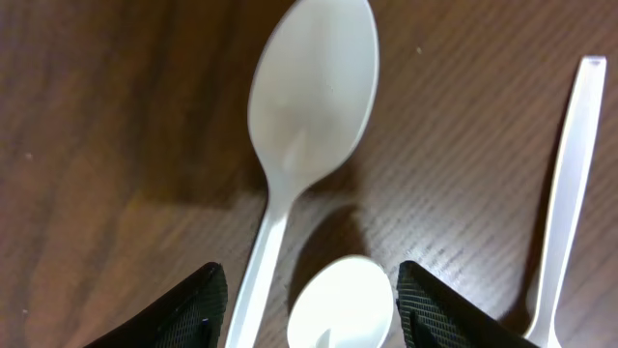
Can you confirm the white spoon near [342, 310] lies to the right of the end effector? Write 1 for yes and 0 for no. 1
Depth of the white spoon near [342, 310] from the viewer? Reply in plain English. Roughly 124 millimetres.
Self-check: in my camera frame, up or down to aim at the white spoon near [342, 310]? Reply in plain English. I'd say down.
